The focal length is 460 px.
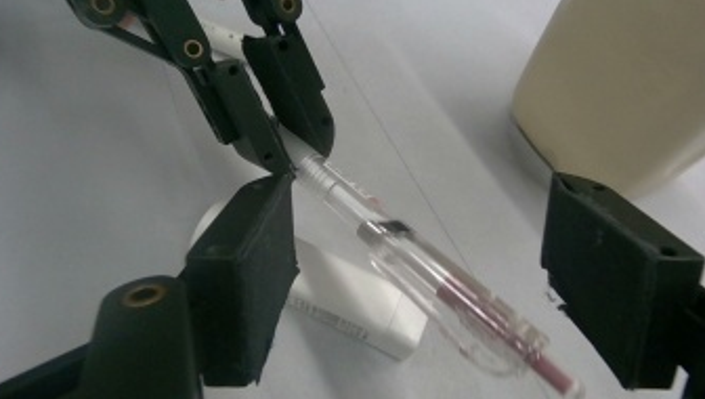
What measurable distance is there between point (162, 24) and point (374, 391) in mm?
135

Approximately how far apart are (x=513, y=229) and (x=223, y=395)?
0.450ft

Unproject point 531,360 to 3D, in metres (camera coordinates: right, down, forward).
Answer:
(0.039, 0.035, 0.099)

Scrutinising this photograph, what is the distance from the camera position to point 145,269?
0.179 m

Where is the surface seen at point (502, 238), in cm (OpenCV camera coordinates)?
(6.8, 1.8, 20.4)

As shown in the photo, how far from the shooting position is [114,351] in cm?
5.6

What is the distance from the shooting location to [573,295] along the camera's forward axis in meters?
0.088

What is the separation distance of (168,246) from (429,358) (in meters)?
0.110

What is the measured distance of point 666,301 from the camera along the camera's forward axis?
0.220 feet

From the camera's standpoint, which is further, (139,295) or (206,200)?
(206,200)

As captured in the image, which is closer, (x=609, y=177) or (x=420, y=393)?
(x=420, y=393)

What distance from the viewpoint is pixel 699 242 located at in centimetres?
21.5

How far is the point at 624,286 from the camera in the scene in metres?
0.073

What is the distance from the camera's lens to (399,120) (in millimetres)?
235

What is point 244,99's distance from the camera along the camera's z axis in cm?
12.9

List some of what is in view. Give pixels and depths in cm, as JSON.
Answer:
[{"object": "white eraser", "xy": [349, 307], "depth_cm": 15.9}]

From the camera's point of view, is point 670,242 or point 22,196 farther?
point 22,196

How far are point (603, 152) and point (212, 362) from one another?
181 mm
